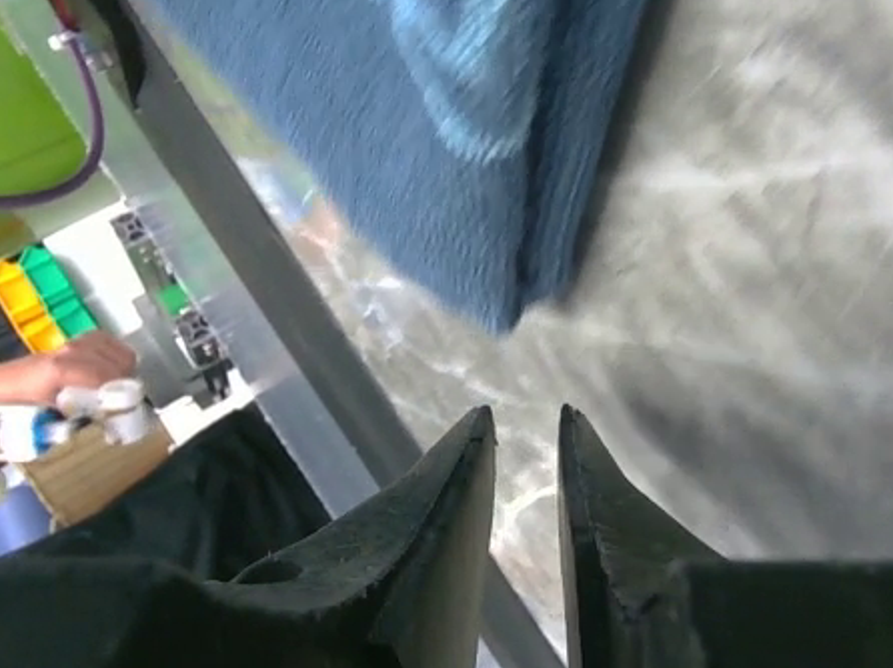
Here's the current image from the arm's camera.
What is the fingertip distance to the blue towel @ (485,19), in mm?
79 millimetres

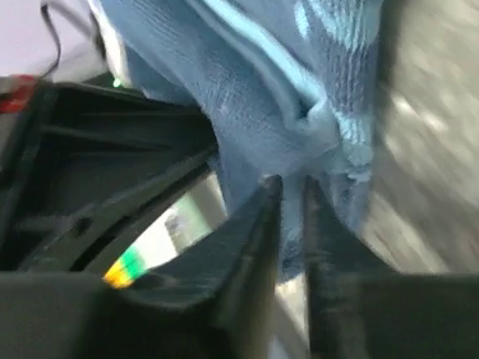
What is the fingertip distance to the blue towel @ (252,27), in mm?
59 millimetres

